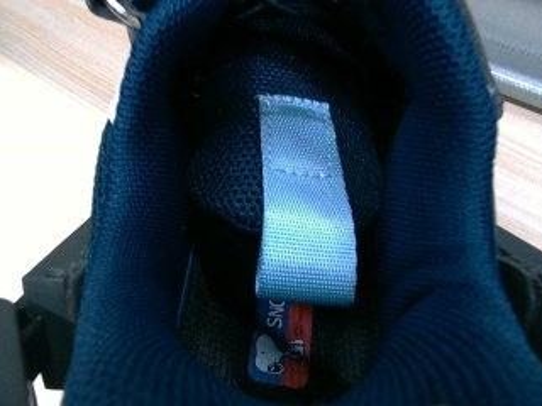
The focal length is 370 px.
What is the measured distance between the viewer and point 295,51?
78mm

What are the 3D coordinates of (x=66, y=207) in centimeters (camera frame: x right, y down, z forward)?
(-8.6, 0.2, 14.8)

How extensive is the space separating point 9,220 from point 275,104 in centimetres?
13.3

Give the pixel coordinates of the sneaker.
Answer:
(146, 254)

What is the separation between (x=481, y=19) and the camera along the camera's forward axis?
0.622 feet

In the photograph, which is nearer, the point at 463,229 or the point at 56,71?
the point at 463,229

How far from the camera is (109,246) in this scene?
0.06 m

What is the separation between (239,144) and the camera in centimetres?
7.1

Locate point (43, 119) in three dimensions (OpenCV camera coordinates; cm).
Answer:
(-11.0, -4.1, 17.0)

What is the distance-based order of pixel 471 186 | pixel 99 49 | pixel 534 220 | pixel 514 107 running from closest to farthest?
pixel 471 186
pixel 534 220
pixel 514 107
pixel 99 49

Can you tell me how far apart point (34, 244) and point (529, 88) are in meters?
0.22

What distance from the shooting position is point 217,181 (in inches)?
2.71

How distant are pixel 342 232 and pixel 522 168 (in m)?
0.13

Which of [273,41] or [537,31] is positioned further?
[537,31]

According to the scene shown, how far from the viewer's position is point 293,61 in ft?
0.25

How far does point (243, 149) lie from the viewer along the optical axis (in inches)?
2.78

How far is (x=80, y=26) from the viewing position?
20.0 centimetres
